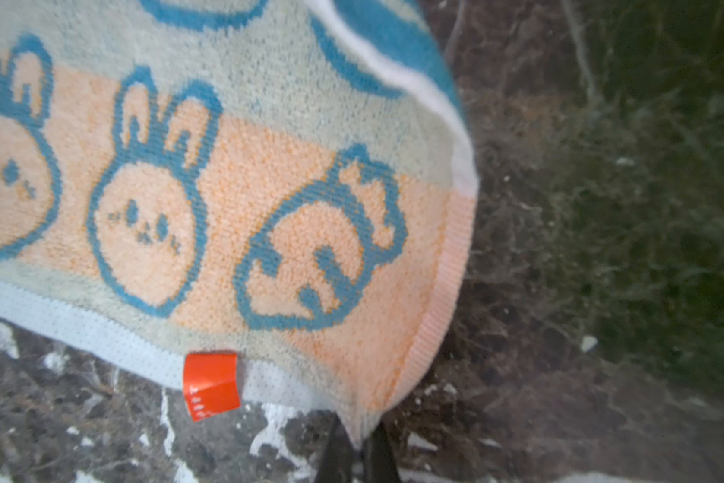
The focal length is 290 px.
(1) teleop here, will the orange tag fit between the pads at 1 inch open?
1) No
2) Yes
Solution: 2
